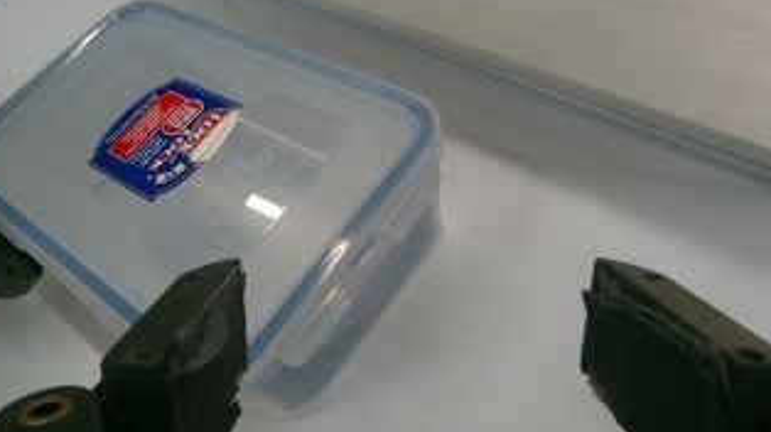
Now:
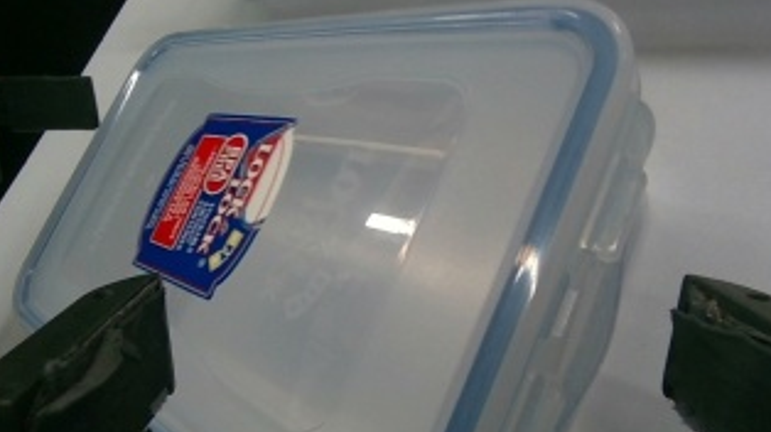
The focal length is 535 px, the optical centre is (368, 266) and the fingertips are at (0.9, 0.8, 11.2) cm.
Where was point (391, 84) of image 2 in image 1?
[308, 107]
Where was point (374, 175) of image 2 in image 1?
[282, 158]
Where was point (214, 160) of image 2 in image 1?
[174, 112]
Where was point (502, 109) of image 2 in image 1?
[366, 144]
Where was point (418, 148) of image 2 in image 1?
[313, 151]
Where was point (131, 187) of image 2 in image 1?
[94, 107]
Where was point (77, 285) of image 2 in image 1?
[25, 168]
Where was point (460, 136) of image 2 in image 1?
[340, 150]
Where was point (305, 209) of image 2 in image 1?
[234, 164]
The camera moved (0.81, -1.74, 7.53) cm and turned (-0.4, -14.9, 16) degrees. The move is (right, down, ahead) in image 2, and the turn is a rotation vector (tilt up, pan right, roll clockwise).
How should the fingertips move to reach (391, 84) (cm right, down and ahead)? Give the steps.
In image 1: (308, 107)
Lens distortion: small
Corrected for the turn = (308, 107) rotated by (0.4, 14.9, -16) degrees = (404, 107)
Shift in y = 107 - 84 = 23 px
Pixels from centre = 107 - 266 = -159 px
Depth = (focal length * move down - pixels from centre * move ahead) / shift = (535 * (-1.74) - (-159) * 7.53) / 23 = (-930.9 - (-1197.27)) / 23 = 266.37 / 23 = 11.6 cm
Right of the camera = (x - centre x) * depth / focal length = (391 - 368) * 11.6 / 535 = 0.5 cm
Down from the camera = (y - centre y) * depth / focal length = (84 - 266) * 11.6 / 535 = -3.9 cm
From the fingertips = (right, down, depth) - fingertips = (0.5, -3.9, 11.6) - (0.9, 0.8, 11.2) = (-0.4, -4.7, 0.4) cm
Would the fingertips close on that exact spot? no
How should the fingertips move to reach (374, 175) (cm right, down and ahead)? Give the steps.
In image 1: (282, 158)
Lens distortion: small
Corrected for the turn = (282, 158) rotated by (0.4, 14.9, -16) degrees = (394, 164)
Shift in x = 394 - 374 = 20 px
Pixels from centre = 394 - 368 = 26 px
Depth = (focal length * move right - pixels from centre * move ahead) / shift = (535 * 0.81 - 26 * 7.53) / 20 = (433.35 - 195.78) / 20 = 237.57 / 20 = 11.9 cm
Right of the camera = (x - centre x) * depth / focal length = (374 - 368) * 11.9 / 535 = 0.1 cm
Down from the camera = (y - centre y) * depth / focal length = (175 - 266) * 11.9 / 535 = -2.0 cm
From the fingertips = (right, down, depth) - fingertips = (0.1, -2.0, 11.9) - (0.9, 0.8, 11.2) = (-0.8, -2.8, 0.7) cm
Would the fingertips close on that exact spot? no
